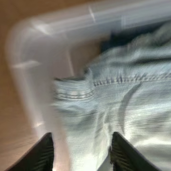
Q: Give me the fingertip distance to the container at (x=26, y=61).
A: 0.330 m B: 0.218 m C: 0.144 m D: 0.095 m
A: B
